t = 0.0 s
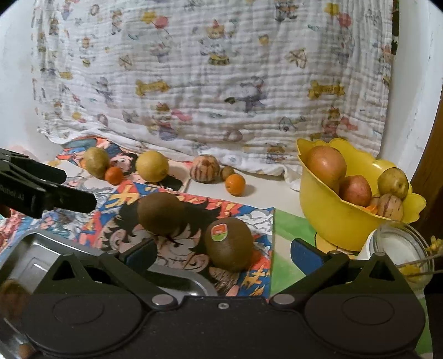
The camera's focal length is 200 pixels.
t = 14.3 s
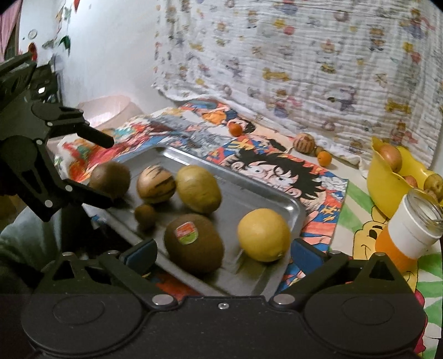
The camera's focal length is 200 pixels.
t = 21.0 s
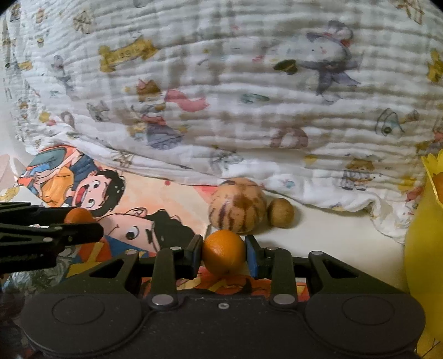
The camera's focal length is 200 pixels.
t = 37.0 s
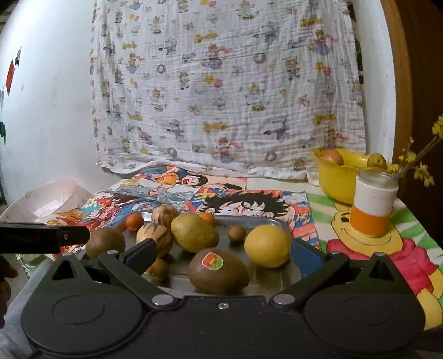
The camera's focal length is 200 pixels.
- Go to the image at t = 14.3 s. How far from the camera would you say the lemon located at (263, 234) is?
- approx. 0.202 m
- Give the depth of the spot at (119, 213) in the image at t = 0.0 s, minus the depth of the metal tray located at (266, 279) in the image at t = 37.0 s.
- 0.053 m
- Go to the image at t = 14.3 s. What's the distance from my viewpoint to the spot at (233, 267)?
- approx. 0.216 m
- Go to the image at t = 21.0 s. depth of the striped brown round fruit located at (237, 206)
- approx. 0.167 m
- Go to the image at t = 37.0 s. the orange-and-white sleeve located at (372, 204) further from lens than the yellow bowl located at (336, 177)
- no
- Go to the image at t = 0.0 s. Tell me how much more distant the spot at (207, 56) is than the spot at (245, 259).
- approx. 0.079 m
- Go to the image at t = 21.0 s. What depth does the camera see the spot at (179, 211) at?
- approx. 0.207 m
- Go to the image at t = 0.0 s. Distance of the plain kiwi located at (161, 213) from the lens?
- approx. 0.245 m
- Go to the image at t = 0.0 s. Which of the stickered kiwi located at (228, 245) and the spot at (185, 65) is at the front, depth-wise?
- the stickered kiwi located at (228, 245)
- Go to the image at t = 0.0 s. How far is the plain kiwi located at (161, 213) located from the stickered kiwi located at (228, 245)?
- approx. 0.092 m
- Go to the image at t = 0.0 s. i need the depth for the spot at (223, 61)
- approx. 0.292 m
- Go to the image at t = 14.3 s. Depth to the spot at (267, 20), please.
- approx. 0.381 m
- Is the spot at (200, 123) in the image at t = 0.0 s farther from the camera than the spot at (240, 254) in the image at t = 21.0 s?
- yes
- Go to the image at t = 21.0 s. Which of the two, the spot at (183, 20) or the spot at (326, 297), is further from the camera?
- the spot at (183, 20)
